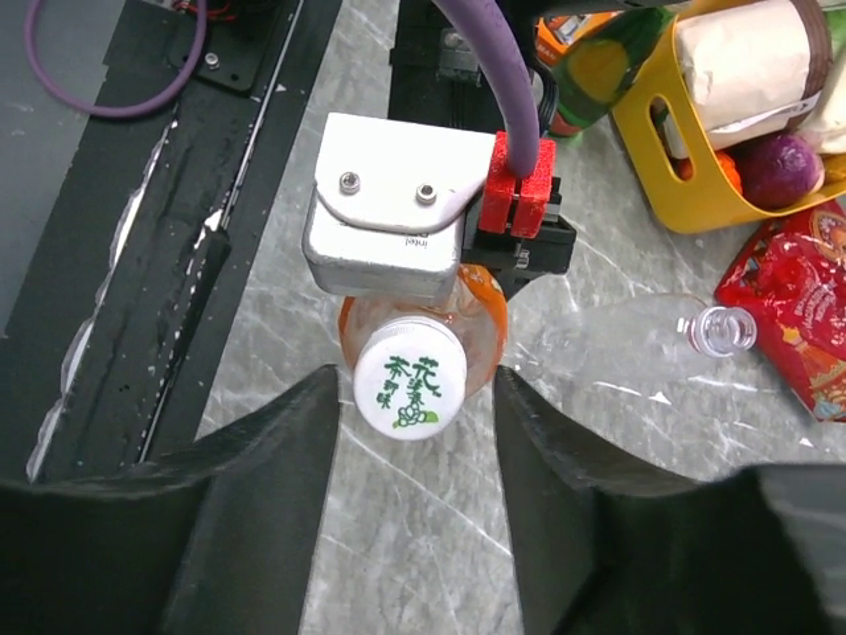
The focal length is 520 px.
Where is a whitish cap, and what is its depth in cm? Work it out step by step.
Position in the image: (407, 379)
Edges: (410, 314), (410, 439)
Size in the image = 439 − 314 = 125 px
Actual size ≈ 3.4 cm
Depth = focal length × actual size ÷ size in the image = 520 × 3.4 ÷ 125 = 14.1 cm
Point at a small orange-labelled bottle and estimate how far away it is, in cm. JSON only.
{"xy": [485, 322], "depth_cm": 17.5}
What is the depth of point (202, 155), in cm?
43.7
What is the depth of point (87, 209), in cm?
40.6
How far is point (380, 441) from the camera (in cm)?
45.0
